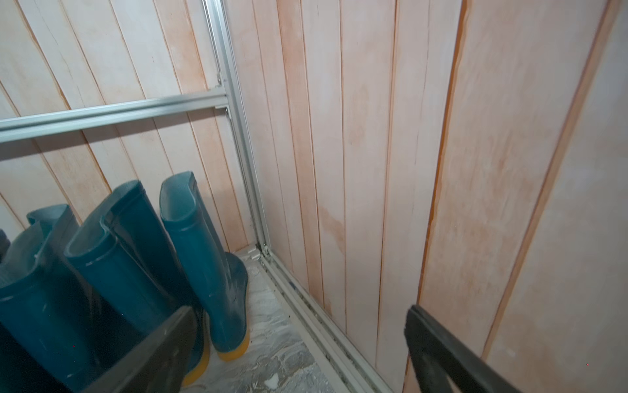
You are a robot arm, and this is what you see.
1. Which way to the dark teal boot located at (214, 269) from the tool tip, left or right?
left
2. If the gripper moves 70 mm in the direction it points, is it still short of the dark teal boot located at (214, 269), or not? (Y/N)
Y
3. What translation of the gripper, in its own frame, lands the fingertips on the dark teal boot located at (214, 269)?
112 mm left, 118 mm down, 148 mm forward
